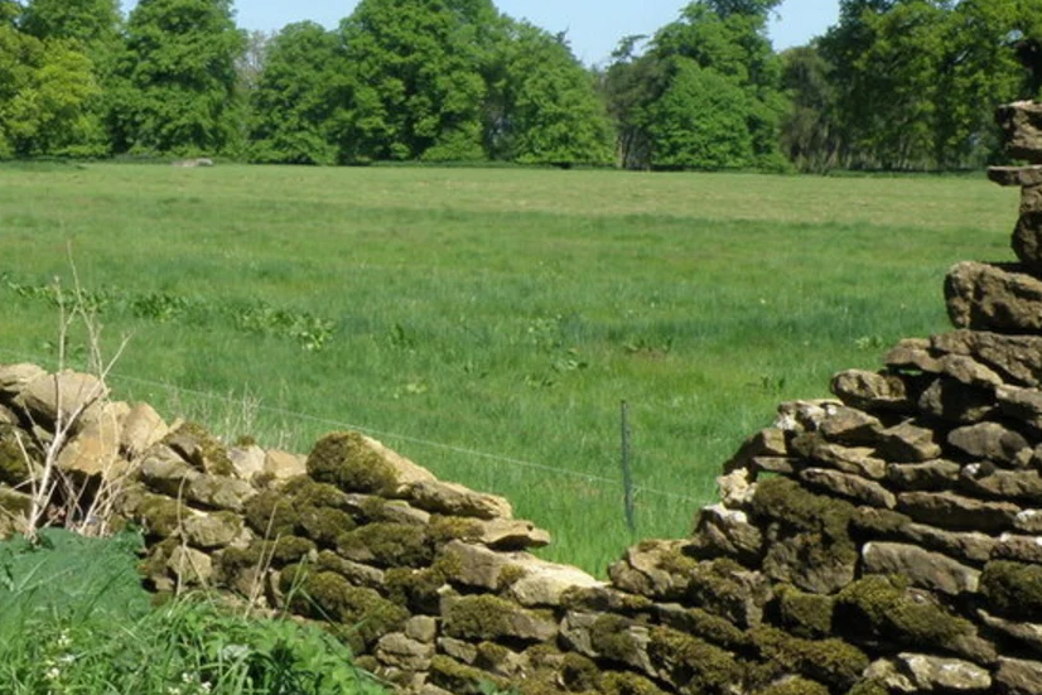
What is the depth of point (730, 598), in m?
4.322
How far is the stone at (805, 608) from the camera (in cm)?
425.0
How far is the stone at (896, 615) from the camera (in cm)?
408.0
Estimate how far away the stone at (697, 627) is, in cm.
442.0
